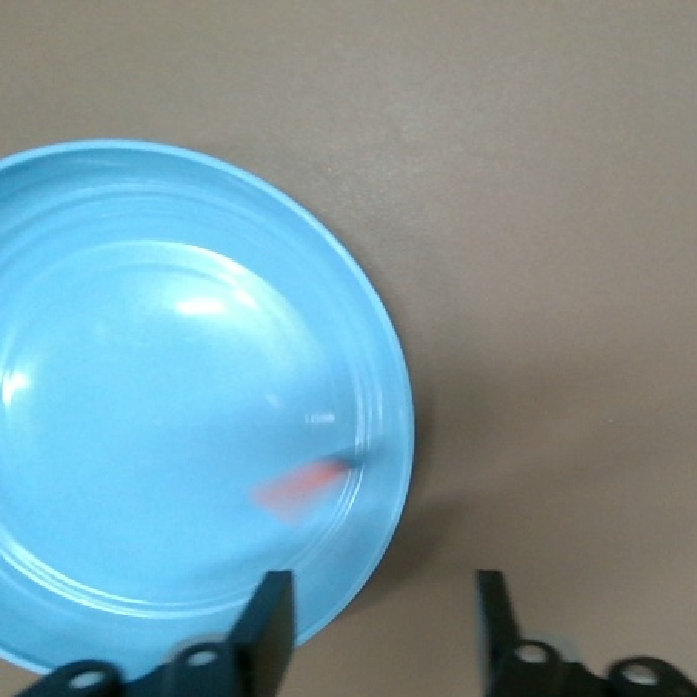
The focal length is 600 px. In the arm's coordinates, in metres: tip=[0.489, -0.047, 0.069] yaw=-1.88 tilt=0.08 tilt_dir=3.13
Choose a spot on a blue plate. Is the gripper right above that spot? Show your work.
Blue plate: pixel (154, 339)
Going straight down, the gripper lands at: (388, 525)
Error right in the image ≈ -0.087 m
Error up in the image ≈ 0.068 m
Image right, in the arm's axes = (cos(yaw), sin(yaw)) = (cos(-1.88), sin(-1.88)) = (-0.304, -0.953)
Image up, in the arm's axes = (-sin(yaw), cos(yaw)) = (0.953, -0.304)
Move = error right × image right + error up × image up = -0.087 × (-0.304, -0.953) + 0.068 × (0.953, -0.304) = (0.091, 0.062) m
Target = tip + move = (0.489, -0.047) + (0.091, 0.062) = (0.580, 0.015) m
Length of the move = √(0.091² + 0.062²) = 0.110 m
Lined up (within 0.02 m)? 0.110 ≥ 0.02, so no
